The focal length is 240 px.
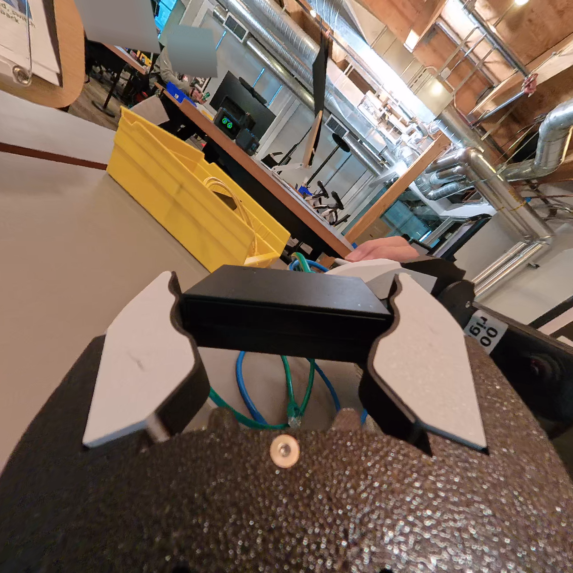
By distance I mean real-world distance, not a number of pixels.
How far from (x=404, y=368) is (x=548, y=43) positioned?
13.488ft

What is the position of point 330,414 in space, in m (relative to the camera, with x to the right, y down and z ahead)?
(0.059, 0.173, 0.324)

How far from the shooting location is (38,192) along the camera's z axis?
0.263 m

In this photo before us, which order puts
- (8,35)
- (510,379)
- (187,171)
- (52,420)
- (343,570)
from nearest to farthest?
(343,570), (52,420), (510,379), (8,35), (187,171)

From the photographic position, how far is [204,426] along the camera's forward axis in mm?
197

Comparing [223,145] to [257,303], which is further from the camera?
[223,145]

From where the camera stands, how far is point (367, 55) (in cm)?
297.9

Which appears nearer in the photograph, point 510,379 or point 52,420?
point 52,420

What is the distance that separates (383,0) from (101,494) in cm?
499.0

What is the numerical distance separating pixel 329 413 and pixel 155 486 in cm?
32.2

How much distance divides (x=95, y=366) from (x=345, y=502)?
0.074m

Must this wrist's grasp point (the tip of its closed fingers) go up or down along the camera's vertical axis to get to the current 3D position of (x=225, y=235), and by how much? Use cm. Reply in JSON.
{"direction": "up", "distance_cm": 6.5}

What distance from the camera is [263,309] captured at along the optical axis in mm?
96

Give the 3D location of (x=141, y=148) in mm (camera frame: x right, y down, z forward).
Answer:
(-219, -209, 363)

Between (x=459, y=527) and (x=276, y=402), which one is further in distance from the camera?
(x=276, y=402)

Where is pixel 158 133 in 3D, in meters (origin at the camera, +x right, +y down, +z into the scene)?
(-0.227, -0.272, 0.428)

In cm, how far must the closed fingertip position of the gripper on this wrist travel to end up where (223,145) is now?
68.7

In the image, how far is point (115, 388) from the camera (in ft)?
0.213

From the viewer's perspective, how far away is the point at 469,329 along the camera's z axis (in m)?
0.206

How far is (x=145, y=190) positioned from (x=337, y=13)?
154.74 inches

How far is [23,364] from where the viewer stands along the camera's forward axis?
14.9 centimetres

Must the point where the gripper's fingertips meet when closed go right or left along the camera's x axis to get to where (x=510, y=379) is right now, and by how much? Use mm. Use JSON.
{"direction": "right", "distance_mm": 154}

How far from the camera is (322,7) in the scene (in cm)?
286.7

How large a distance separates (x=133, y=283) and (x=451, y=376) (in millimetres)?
288

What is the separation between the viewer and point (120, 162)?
1.254ft

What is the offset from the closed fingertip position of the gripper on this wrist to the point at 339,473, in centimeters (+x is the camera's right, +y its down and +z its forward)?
(1.1, 4.6, -9.7)

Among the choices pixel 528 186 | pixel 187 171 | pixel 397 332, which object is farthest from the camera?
pixel 528 186
